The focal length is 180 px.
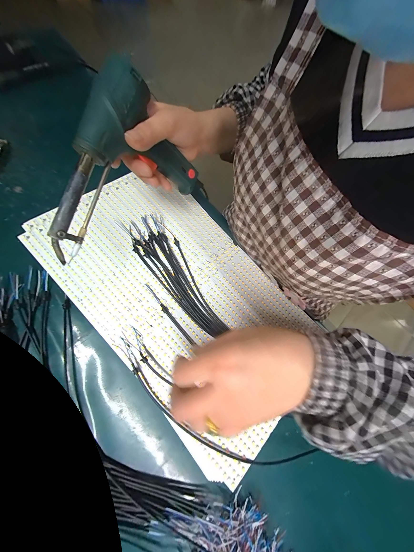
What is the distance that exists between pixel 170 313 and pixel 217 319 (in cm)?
6.8

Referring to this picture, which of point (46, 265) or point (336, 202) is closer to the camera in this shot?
point (336, 202)

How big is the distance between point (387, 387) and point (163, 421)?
24.4 centimetres

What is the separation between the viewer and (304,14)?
137 millimetres

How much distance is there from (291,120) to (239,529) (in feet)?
1.397

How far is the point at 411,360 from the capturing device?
0.186 meters

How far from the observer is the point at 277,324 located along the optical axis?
0.273 meters

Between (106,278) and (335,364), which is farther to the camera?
(106,278)

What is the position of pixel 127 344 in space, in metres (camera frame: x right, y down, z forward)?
(-0.103, 0.089, 0.233)

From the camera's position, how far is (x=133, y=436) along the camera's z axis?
0.227m

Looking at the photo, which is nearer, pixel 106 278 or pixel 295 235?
pixel 295 235

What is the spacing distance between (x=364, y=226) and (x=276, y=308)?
6.90 inches

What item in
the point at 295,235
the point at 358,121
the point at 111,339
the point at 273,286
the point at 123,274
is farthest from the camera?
the point at 273,286

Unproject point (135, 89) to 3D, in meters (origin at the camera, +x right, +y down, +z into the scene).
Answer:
(-0.067, -0.174, 0.167)

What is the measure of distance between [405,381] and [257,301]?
0.168 m

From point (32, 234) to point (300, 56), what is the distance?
0.358 metres

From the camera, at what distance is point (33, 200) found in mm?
295

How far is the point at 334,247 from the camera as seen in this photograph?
0.152m

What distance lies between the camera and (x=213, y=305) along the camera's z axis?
0.878 feet

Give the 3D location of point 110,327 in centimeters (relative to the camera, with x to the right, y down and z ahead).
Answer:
(-12.6, 6.7, 23.5)

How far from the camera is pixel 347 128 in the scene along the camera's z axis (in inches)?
5.17

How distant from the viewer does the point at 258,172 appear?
187 mm

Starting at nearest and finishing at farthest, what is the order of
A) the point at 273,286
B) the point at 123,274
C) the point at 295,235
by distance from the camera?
the point at 295,235, the point at 123,274, the point at 273,286
